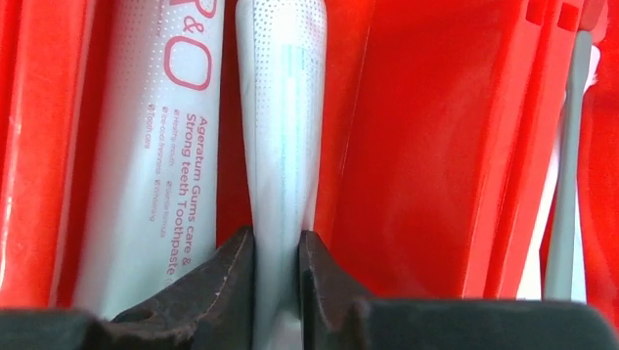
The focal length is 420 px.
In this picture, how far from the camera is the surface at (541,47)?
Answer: 0.120 meters.
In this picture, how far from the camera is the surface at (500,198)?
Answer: 0.123 meters.
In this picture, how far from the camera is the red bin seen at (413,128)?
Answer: 0.149 meters.
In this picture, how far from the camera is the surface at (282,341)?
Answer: 0.123 meters.
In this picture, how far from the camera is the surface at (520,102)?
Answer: 0.121 meters.
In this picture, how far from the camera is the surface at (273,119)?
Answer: 0.120 meters.
